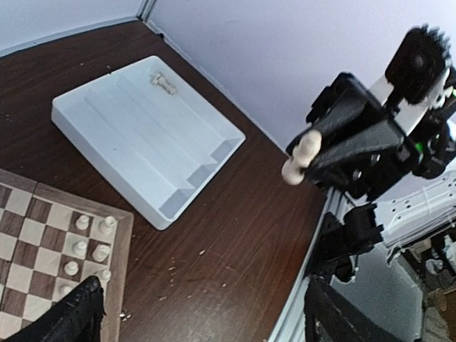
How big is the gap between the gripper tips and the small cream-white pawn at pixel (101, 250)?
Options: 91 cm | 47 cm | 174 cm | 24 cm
24 cm
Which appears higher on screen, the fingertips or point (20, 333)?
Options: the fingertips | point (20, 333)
the fingertips
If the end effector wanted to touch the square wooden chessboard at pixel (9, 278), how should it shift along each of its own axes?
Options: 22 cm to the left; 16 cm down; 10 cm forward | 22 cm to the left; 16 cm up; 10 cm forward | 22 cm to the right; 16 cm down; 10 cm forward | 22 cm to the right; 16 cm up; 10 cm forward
22 cm to the left; 16 cm down; 10 cm forward
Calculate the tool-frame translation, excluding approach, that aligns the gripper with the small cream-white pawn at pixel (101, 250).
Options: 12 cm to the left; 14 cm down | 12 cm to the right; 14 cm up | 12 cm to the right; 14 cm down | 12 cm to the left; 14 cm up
12 cm to the left; 14 cm down
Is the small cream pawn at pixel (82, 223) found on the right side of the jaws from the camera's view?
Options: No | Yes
No
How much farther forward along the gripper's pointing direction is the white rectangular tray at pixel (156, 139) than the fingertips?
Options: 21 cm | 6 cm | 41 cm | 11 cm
41 cm
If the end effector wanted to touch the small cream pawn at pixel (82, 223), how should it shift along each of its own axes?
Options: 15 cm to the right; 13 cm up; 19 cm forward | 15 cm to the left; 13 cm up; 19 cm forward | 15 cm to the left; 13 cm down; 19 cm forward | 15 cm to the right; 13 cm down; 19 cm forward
15 cm to the left; 13 cm down; 19 cm forward
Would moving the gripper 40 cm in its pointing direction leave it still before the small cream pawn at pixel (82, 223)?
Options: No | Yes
No
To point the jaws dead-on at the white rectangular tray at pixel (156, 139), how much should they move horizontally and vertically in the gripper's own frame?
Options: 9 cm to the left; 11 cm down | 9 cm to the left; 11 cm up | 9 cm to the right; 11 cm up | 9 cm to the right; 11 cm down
9 cm to the left; 11 cm down
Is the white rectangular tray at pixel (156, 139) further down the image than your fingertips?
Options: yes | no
no
